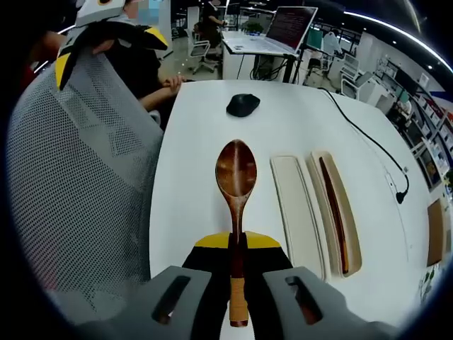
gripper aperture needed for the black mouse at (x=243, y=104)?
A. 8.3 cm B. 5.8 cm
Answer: B. 5.8 cm
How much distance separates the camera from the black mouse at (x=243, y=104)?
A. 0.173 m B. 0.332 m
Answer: B. 0.332 m
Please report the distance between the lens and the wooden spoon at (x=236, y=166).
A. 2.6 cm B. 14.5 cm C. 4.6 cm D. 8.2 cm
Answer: B. 14.5 cm
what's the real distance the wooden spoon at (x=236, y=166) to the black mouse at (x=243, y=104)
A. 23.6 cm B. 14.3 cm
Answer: A. 23.6 cm
